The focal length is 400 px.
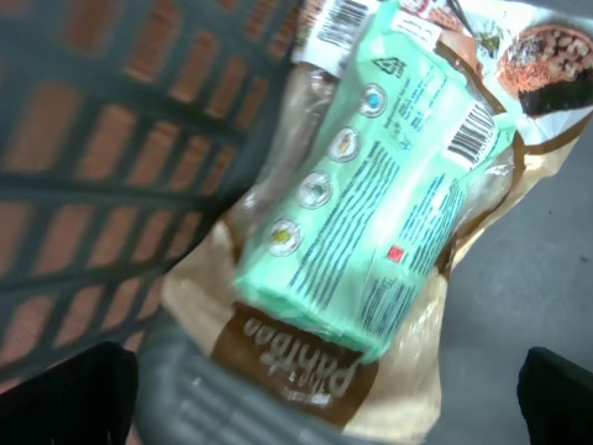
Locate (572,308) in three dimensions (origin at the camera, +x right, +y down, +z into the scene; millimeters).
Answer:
(130, 41, 180)

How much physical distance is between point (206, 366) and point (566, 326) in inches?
7.42

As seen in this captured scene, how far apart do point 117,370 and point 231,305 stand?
87mm

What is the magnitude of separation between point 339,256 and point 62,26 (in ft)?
0.341

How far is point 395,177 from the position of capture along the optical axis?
15.0 centimetres

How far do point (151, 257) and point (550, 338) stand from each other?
0.627ft

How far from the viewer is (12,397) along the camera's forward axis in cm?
6.9

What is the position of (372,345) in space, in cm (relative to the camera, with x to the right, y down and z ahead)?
(2.9, 4.7, 15.1)

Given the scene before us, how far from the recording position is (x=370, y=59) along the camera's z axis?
147mm

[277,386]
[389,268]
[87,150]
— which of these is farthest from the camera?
[277,386]

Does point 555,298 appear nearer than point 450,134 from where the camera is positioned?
No

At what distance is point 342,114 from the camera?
0.480ft

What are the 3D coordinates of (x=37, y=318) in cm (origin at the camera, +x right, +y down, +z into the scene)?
(-9.1, 3.4, 14.7)

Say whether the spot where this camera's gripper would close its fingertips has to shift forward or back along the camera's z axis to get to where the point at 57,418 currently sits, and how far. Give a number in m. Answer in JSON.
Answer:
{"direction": "back", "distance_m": 0.020}

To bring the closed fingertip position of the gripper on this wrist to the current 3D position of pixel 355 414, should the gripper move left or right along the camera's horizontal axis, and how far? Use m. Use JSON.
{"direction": "right", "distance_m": 0.020}

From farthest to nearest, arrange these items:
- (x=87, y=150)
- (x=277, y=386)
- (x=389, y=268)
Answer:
1. (x=277, y=386)
2. (x=389, y=268)
3. (x=87, y=150)

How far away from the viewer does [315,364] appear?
172 millimetres

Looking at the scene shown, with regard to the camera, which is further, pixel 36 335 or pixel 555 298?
pixel 555 298

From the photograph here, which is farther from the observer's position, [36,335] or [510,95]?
[510,95]

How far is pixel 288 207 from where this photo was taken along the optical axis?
5.49 inches

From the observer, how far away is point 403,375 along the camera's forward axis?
0.167m

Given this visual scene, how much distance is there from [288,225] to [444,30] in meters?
0.110

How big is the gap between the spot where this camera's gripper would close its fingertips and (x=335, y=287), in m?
0.050

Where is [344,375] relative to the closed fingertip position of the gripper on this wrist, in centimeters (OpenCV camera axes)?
(1.5, 3.1, 7.4)

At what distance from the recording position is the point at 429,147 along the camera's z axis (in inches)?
6.08

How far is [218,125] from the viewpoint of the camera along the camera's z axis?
17.6 centimetres

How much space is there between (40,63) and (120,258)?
8.6 centimetres
